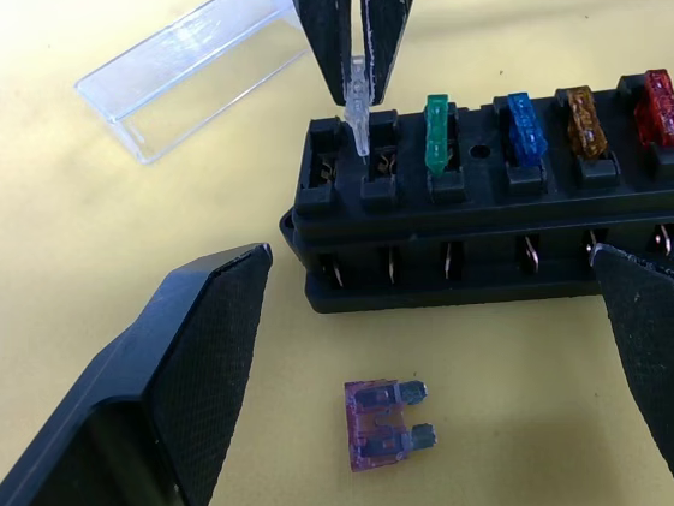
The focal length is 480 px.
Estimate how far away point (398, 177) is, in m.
0.113
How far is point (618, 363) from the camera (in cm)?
10.6
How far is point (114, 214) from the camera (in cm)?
16.4
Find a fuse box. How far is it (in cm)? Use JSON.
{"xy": [497, 216], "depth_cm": 10.6}
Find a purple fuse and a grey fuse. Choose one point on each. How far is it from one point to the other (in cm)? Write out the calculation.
Purple fuse: at (386, 422), depth ≈ 10.4 cm
Grey fuse: at (355, 109), depth ≈ 10.0 cm
Gap in the image plane ≈ 6.8 cm
Depth gap = 10.4 - 10.0 = 0.4 cm
Straight-line distance = √(gap in the image plane² + depth gap²) = √(6.8² + 0.4²) = 6.8 cm
